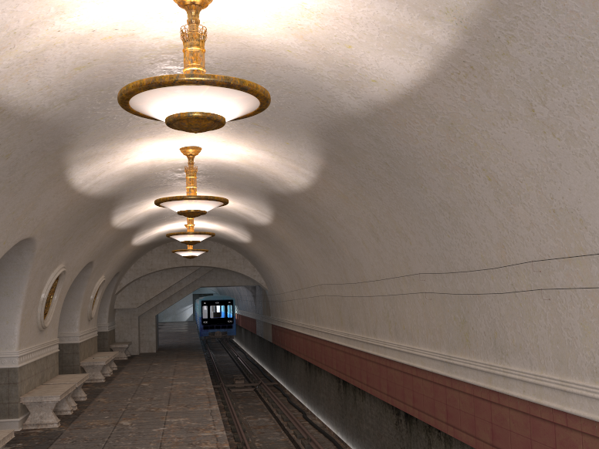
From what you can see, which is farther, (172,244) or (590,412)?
(172,244)

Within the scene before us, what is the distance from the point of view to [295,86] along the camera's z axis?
6339mm

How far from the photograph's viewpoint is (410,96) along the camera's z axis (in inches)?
215

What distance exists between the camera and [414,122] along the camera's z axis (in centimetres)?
583

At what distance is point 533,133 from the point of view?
183 inches

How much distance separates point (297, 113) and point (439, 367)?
344 cm

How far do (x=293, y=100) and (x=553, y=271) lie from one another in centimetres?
294

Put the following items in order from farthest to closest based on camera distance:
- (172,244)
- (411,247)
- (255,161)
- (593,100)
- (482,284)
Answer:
1. (172,244)
2. (255,161)
3. (411,247)
4. (482,284)
5. (593,100)

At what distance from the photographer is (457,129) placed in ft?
17.8

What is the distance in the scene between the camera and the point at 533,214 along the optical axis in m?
5.26

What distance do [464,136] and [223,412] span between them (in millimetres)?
13824

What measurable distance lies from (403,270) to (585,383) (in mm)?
3803

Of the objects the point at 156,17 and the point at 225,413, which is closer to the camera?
the point at 156,17

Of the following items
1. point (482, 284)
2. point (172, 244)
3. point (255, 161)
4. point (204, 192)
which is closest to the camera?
point (482, 284)

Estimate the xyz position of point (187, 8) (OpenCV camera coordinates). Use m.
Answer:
(-0.75, -1.44, 4.60)

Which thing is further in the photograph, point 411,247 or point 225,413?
point 225,413

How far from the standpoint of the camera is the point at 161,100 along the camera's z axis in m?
4.29

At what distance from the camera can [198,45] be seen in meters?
4.56

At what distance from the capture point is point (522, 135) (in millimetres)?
4754

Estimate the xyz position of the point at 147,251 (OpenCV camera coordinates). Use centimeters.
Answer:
(-508, 89, 2266)

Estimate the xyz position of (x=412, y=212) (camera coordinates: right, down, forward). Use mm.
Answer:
(1227, -128, 7477)

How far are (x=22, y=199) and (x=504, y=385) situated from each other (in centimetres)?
559

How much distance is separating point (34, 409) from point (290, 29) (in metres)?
8.03
